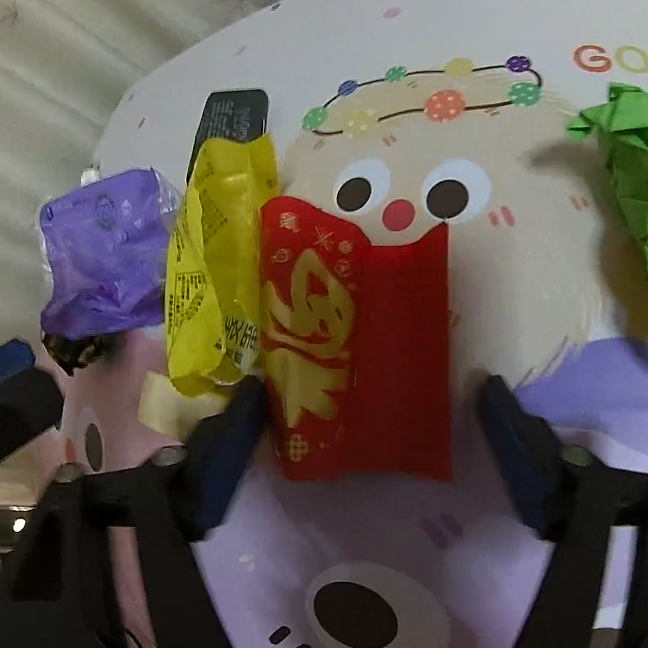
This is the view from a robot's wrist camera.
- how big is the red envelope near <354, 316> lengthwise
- Approximately 9.1 cm.
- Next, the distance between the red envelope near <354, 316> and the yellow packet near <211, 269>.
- Roughly 5.2 cm in a straight line.
